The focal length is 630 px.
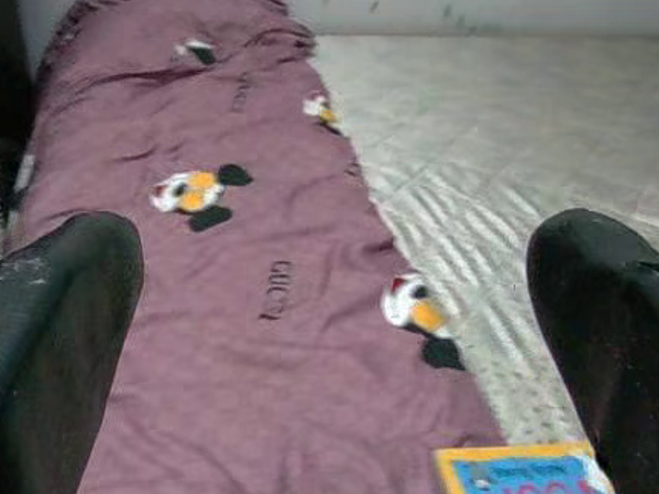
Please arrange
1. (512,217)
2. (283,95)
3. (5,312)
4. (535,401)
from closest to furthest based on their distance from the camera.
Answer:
(5,312) < (535,401) < (512,217) < (283,95)

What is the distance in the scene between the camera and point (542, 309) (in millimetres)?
100

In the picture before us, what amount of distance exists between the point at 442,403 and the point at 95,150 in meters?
0.59

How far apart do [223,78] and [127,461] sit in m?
0.74

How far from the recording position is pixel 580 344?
88 millimetres

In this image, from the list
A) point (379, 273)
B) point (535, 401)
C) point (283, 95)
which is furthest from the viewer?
point (283, 95)

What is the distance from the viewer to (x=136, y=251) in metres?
0.10

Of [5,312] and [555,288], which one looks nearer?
[5,312]

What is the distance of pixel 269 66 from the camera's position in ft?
3.69

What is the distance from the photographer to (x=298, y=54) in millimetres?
1191

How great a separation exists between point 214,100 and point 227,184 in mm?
247

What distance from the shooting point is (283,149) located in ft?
2.97

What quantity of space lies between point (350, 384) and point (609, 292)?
50.1 centimetres

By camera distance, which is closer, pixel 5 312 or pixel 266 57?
pixel 5 312

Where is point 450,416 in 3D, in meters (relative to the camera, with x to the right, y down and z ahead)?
(0.102, 0.144, 0.544)

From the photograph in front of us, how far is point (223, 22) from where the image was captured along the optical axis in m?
1.18

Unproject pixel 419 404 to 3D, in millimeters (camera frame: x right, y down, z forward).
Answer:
(78, 137, 553)

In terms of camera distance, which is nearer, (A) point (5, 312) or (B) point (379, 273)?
(A) point (5, 312)

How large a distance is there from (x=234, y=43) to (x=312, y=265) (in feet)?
2.08

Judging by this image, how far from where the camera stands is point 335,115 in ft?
3.50

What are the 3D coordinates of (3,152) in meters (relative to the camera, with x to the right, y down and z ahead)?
(-0.565, -0.164, 1.039)

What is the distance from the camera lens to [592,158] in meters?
1.02

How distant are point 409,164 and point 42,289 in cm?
90.0
